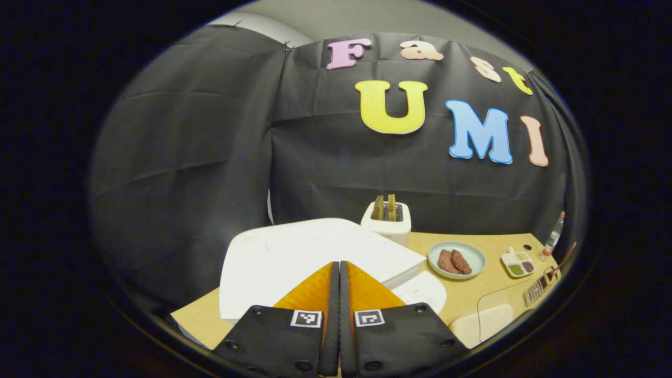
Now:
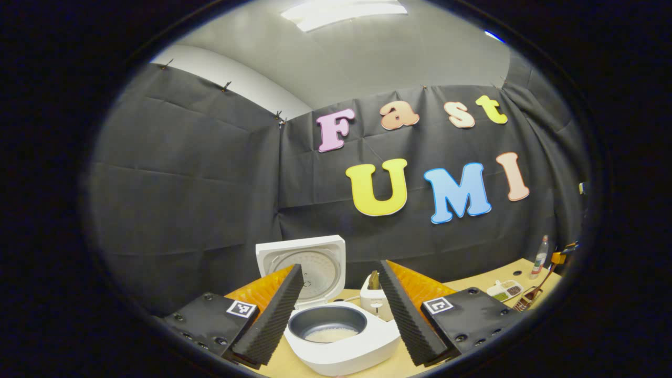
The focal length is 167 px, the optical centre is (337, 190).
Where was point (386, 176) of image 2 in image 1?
[402, 95]
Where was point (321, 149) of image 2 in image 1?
[329, 66]
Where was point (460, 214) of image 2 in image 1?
[481, 154]
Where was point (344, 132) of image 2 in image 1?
[358, 54]
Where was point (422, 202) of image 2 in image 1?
[441, 130]
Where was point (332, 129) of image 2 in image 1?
[344, 51]
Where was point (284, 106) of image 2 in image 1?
[293, 40]
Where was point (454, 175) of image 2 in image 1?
[478, 113]
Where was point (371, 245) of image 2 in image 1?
[377, 168]
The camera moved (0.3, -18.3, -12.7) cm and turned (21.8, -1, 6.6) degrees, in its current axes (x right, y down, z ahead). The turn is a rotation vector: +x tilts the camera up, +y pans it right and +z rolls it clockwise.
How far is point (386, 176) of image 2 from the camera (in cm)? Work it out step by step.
Same point in image 1: (402, 95)
Lens distortion: too large to triangulate
Depth ≈ 91.5 cm
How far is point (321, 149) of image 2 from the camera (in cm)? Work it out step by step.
Same point in image 1: (329, 66)
Lens distortion: too large to triangulate
Depth ≈ 116.8 cm
